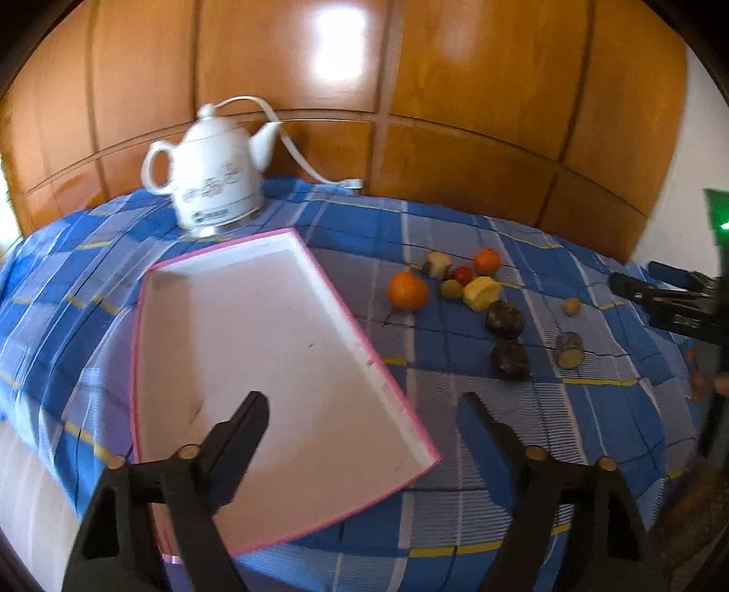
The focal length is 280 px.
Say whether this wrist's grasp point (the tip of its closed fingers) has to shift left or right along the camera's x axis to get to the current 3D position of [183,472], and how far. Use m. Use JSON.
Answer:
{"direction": "left", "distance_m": 0.047}

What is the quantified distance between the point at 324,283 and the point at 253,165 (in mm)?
242

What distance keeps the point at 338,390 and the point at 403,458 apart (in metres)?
0.071

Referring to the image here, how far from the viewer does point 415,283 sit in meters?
0.268

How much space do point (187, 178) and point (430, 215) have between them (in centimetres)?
39.4

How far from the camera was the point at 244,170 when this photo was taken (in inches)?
13.00

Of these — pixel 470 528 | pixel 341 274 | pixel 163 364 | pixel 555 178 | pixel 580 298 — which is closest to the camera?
pixel 470 528

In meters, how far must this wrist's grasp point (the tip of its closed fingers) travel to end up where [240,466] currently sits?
0.070

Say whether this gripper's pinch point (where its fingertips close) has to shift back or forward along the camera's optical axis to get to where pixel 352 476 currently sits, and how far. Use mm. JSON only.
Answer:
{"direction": "forward", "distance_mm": 34}

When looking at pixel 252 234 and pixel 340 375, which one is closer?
pixel 340 375

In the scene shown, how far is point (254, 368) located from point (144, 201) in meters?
0.572

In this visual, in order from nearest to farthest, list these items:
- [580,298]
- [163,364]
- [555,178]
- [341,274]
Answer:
[163,364] < [341,274] < [580,298] < [555,178]

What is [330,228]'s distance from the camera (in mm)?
379

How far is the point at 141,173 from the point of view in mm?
461

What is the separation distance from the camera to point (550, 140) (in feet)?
1.236

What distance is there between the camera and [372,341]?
0.252 meters

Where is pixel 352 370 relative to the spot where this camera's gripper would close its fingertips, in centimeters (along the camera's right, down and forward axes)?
(-0.7, 0.7, 9.2)

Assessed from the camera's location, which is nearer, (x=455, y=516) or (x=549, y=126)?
(x=455, y=516)

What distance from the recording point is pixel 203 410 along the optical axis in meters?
0.181

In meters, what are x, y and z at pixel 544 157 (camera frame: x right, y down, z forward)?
(0.367, -0.323, 0.406)

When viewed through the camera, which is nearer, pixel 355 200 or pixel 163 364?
pixel 163 364

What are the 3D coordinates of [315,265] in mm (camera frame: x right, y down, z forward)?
(-46, -52, 271)

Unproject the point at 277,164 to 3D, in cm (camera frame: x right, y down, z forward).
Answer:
(-16.8, -30.4, 47.7)

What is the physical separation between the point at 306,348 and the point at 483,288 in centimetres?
20.3

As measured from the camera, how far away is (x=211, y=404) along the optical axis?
186mm

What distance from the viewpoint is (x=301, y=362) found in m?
0.223

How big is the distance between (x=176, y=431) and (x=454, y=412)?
21.9 cm
